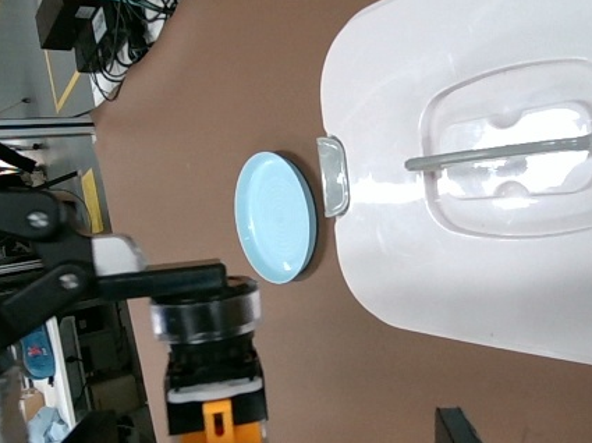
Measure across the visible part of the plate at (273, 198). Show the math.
Actual span ≈ 18.4 cm
Edges: (275, 155), (275, 283)
Span in pixels = 283 - 155 = 128 px
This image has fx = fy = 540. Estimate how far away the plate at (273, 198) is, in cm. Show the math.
Depth = focal length × actual span / span in pixels = 540 × 18.4 / 128 = 77.6 cm
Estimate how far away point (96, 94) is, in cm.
127.7
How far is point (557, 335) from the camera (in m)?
0.30
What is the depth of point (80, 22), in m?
1.14
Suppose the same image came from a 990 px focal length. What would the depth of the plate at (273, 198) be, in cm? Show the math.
Depth = focal length × actual span / span in pixels = 990 × 18.4 / 128 = 142.3 cm
